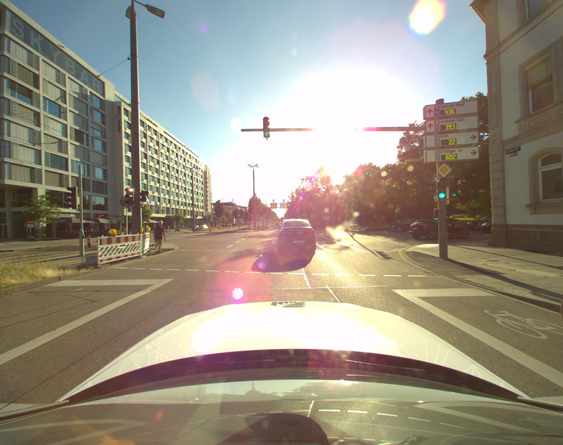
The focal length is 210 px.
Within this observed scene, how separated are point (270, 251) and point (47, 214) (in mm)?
40481

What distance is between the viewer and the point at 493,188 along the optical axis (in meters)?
10.2

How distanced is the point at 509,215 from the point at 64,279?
17010 millimetres

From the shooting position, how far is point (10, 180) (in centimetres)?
3104

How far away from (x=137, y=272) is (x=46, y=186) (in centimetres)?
4622

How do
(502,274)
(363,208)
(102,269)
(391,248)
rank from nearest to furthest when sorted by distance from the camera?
1. (502,274)
2. (102,269)
3. (391,248)
4. (363,208)

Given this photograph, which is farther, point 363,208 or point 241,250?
point 363,208

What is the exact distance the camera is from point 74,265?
7.84m

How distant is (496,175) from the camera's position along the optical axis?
10029mm

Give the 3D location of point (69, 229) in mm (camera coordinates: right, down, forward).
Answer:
(-40298, 1618, 39341)

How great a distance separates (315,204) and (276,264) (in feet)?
145

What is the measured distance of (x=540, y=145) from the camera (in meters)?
8.37

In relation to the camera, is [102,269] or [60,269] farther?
[102,269]

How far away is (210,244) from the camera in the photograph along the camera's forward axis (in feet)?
49.9

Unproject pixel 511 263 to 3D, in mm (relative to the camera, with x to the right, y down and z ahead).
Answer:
(7238, 1319, 6753)

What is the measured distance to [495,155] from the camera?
10040 mm

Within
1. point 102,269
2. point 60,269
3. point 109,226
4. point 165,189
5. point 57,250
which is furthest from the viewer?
point 165,189

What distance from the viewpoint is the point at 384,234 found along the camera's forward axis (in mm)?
21809

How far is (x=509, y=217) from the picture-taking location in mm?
9643

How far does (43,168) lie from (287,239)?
48673 mm

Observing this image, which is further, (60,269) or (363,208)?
(363,208)

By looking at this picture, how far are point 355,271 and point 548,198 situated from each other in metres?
8.76

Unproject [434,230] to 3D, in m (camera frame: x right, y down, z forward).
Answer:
(11.19, 0.69, 15.80)
